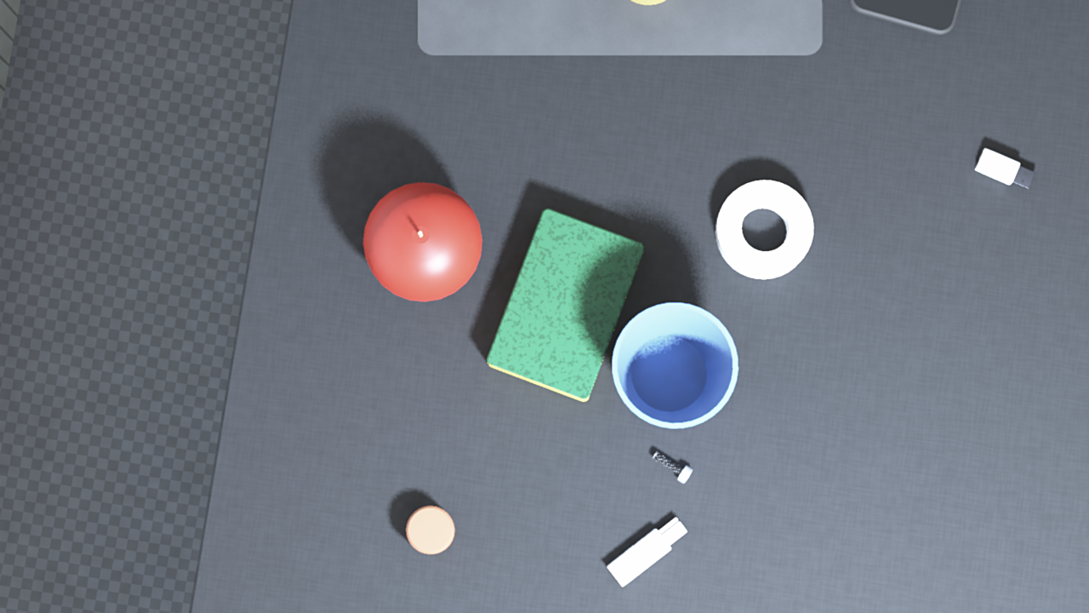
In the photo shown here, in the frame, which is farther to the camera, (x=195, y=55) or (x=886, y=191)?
(x=195, y=55)

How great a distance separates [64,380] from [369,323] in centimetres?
72.7

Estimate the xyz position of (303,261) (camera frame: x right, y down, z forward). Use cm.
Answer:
(-16.0, -3.0, 182.9)

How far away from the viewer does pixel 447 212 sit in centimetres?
176.7

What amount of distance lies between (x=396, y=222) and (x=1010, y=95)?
42.4 centimetres

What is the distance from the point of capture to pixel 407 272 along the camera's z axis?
1764 mm

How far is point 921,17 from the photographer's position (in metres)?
1.84

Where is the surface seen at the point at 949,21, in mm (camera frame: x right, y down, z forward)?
(271, -190, 1840)

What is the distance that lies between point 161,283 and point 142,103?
166 mm

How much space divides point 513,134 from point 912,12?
279 mm

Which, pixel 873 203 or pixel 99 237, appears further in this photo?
pixel 99 237

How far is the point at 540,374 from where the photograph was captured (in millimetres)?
1798

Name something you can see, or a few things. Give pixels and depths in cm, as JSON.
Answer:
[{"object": "cylinder", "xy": [430, 529], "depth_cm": 179.0}]

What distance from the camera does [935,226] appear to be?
72.22 inches

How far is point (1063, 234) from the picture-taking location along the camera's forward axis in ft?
6.02

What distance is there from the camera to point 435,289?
1775 millimetres

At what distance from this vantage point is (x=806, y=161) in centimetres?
183.8
